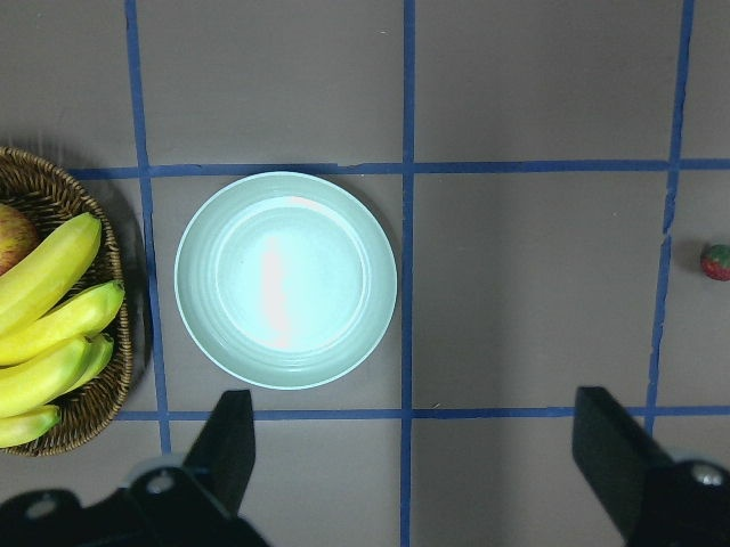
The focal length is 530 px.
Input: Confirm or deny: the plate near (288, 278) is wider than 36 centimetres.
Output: No
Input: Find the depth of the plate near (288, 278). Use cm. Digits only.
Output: 49.4
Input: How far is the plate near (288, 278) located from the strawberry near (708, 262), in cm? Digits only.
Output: 38.1
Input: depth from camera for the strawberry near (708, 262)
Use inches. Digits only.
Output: 18.8
